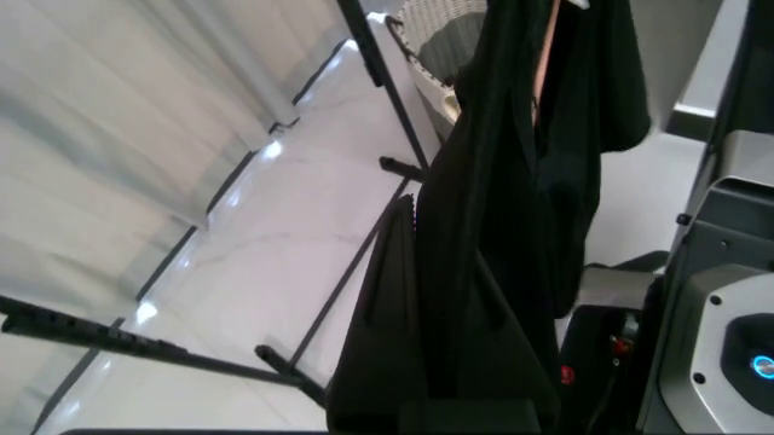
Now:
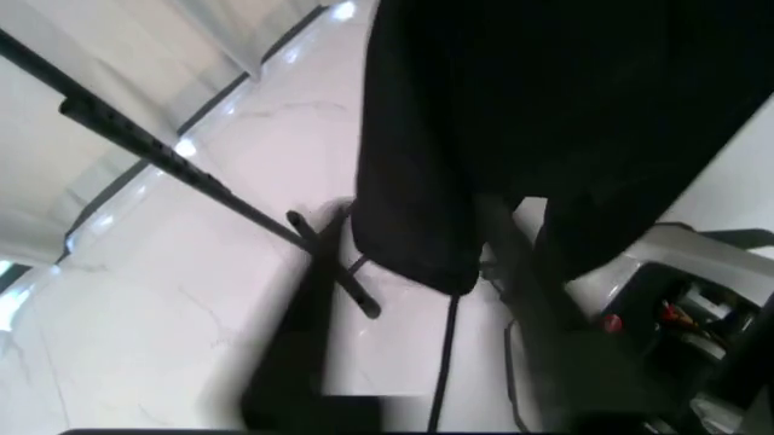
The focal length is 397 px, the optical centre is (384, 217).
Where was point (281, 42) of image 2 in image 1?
[221, 191]
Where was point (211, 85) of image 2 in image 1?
[162, 245]
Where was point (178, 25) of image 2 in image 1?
[122, 203]
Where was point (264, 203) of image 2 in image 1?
[233, 345]
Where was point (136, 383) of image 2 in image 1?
out of view
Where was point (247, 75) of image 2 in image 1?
[195, 228]
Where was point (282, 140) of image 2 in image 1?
[238, 279]
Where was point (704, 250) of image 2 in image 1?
[619, 282]
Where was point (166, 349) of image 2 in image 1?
out of view
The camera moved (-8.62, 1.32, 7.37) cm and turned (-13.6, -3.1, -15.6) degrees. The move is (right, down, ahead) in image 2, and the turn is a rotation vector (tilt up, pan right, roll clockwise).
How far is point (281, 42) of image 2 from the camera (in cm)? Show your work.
Same point in image 1: (221, 191)
Lens distortion: small
Without the rotation = (221, 191) rotated by (13.6, 3.1, 15.6) degrees = (263, 53)
Shift in x = 263 − 281 = -18 px
Pixels from centre = 263 − 384 = -121 px
Depth = (focal length × move right − pixels from centre × move ahead) / shift = (397 × (-8.62) − (-121) × 7.37) / (-18) = (-3422.14 − (-891.77)) / (-18) = -2530.37 / (-18) = 140.6 cm
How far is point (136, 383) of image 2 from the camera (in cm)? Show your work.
Same point in image 1: out of view, so can't triangulate
Depth ≈ 112.5 cm
